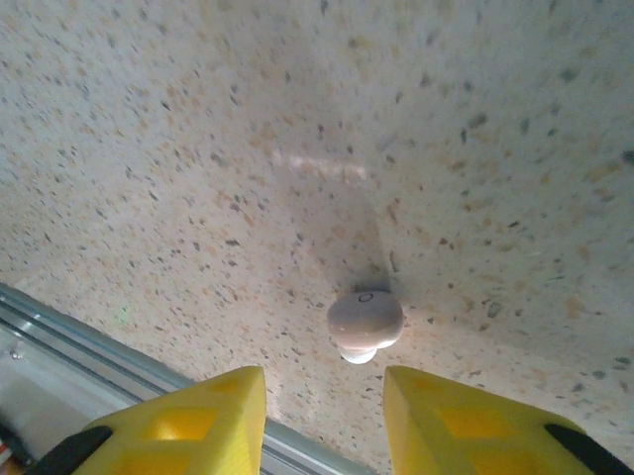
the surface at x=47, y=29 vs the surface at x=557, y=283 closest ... The surface at x=557, y=283
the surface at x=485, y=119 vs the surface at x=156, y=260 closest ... The surface at x=485, y=119
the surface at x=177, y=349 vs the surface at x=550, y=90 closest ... The surface at x=550, y=90
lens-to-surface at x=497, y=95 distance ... 7.0 cm
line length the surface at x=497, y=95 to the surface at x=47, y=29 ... 12.9 cm
